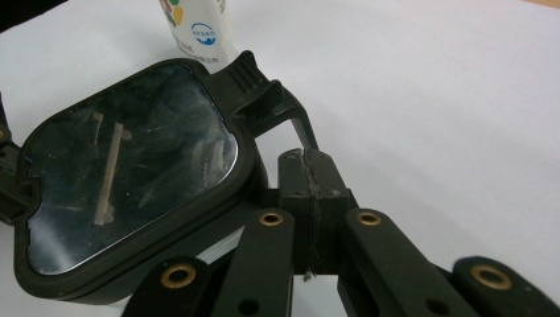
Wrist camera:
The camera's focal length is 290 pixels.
Is the spot at pixel [428, 23] nearer the camera than the spot at pixel [420, 243], or is it the reverse?
A. the spot at pixel [428, 23]
B. the spot at pixel [420, 243]
B
Determine whether the spot at pixel [414, 98] is located at a distance greater than 300mm from the camera.
A. Yes
B. No
B
For this image, determine the depth of the spot at pixel [316, 193].
A. 365mm
B. 36mm
C. 169mm
D. 78mm
D
distance from camera to the spot at pixel [542, 275]?
A. 249mm
B. 177mm
C. 90mm
D. 126mm
D
